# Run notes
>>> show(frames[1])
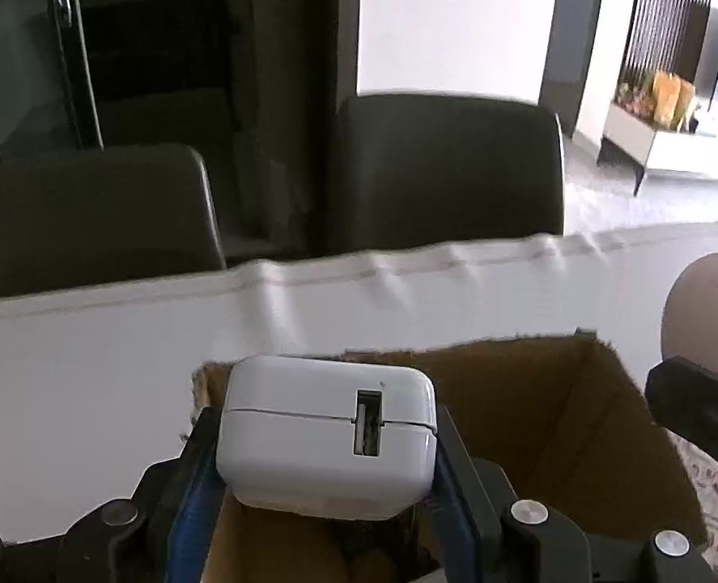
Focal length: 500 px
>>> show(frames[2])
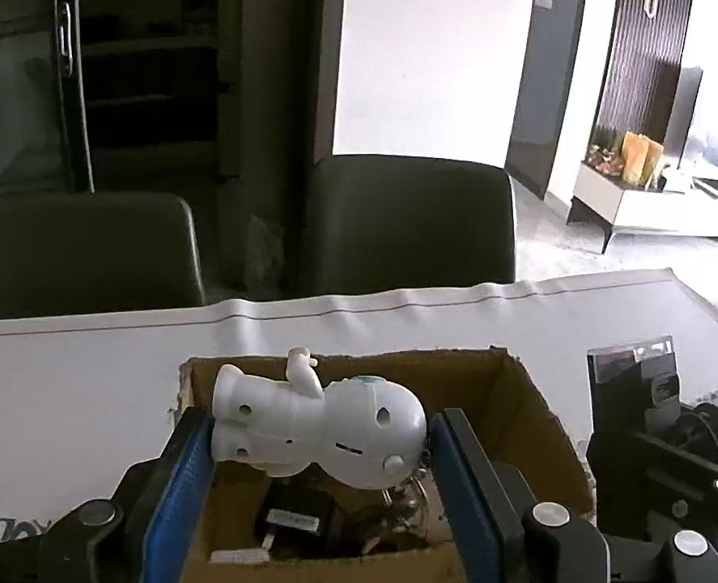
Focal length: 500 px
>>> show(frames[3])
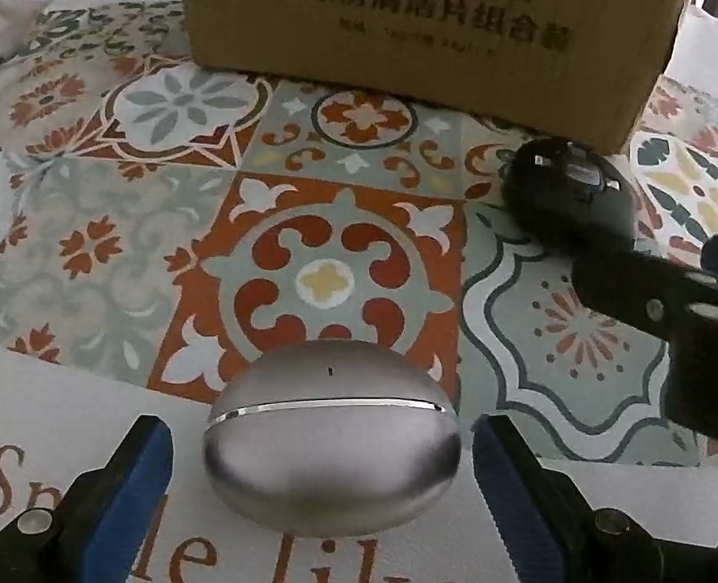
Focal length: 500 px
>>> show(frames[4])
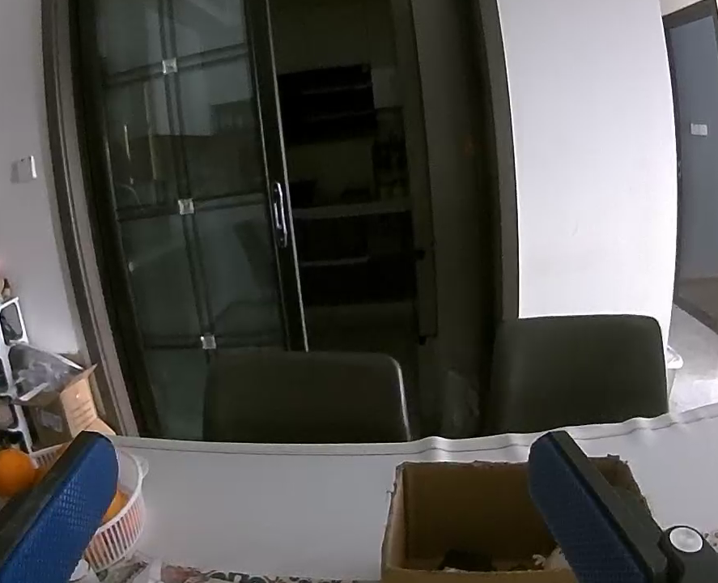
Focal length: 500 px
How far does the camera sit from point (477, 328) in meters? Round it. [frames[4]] Depth: 1.80 meters.
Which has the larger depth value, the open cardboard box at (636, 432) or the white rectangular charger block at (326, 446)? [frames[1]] I'd go with the open cardboard box.
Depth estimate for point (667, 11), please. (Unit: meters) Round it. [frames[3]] Maybe 0.15 meters.
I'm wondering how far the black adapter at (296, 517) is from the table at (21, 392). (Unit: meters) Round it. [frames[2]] Looks like 0.34 meters.
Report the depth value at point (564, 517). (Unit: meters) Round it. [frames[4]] Roughly 0.09 meters from the viewpoint.
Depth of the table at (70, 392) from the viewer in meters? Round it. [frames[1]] Somewhere near 0.39 meters.
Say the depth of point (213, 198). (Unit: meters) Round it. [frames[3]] About 0.19 meters.
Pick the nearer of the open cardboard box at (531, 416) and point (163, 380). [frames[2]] The open cardboard box at (531, 416) is nearer the lens.
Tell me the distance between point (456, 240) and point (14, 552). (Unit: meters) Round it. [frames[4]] I get 1.73 meters.
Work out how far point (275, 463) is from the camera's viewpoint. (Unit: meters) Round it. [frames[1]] Point (275, 463) sits about 0.09 meters away.
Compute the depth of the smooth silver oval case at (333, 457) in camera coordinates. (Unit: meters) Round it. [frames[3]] Roughly 0.10 meters.
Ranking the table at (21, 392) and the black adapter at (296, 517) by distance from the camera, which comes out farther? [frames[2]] The table is more distant.
